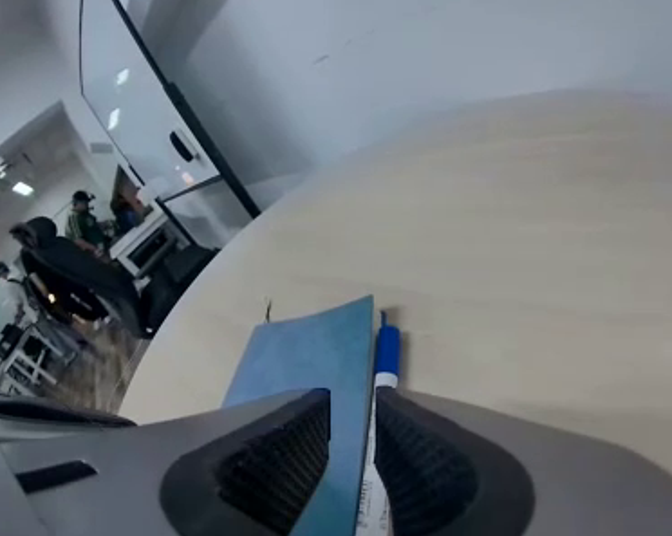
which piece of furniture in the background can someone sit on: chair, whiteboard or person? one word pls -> Chair
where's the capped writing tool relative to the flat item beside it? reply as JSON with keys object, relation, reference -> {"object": "marker", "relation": "next to", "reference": "notebook"}
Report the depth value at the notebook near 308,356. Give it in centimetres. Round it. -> Around 23cm
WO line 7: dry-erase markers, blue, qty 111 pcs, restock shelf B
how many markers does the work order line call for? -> The work order line calls for 111 pcs.
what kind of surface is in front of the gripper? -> a light wood tabletop
